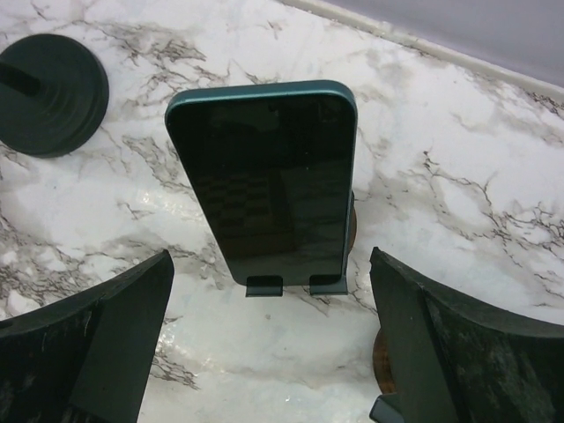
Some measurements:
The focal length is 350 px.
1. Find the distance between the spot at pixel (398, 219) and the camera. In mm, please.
Approximately 275 mm
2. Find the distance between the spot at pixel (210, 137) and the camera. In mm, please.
Approximately 129 mm
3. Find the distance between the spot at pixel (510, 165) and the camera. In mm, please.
Approximately 270 mm
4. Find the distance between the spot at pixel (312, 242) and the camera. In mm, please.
Approximately 188 mm
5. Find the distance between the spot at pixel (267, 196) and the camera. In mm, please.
Approximately 157 mm
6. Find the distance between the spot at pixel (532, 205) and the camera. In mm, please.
Approximately 265 mm
